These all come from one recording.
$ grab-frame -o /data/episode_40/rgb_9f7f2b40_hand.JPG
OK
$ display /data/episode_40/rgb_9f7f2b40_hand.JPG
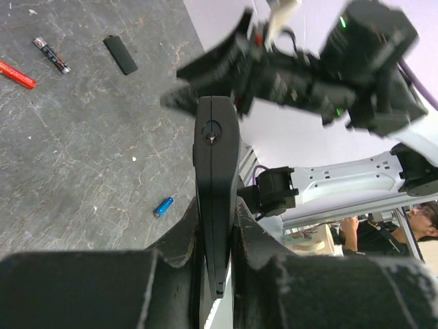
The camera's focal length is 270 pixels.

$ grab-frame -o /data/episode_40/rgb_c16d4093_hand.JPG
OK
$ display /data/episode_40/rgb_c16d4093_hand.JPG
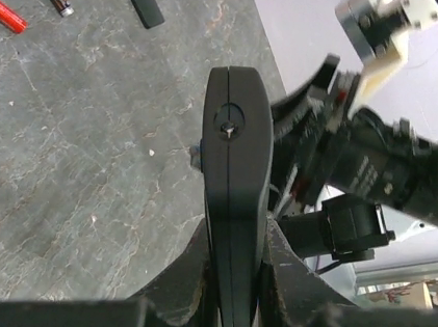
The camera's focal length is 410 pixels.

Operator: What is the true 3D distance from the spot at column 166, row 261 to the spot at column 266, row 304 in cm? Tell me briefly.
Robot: Around 28.4 cm, point to point.
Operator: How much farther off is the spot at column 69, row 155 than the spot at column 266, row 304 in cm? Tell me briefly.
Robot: Close to 21.3 cm.
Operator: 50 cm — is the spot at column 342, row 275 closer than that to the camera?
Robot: Nope.
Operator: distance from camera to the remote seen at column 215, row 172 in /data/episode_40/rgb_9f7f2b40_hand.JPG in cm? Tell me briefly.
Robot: Its depth is about 7.8 cm.
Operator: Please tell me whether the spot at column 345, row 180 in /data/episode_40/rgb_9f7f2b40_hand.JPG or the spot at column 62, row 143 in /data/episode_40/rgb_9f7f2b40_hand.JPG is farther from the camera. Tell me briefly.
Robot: It's the spot at column 345, row 180 in /data/episode_40/rgb_9f7f2b40_hand.JPG.
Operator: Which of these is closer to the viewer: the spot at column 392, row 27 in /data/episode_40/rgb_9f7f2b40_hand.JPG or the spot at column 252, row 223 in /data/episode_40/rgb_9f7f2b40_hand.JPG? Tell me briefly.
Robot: The spot at column 252, row 223 in /data/episode_40/rgb_9f7f2b40_hand.JPG, it seems.
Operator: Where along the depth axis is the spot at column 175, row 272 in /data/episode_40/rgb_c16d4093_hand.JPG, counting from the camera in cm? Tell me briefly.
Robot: About 9.4 cm from the camera.
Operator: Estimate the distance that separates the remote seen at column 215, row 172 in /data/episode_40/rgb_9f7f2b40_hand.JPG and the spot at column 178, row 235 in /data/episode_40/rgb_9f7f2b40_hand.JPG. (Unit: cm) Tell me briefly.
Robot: It's about 2.8 cm.
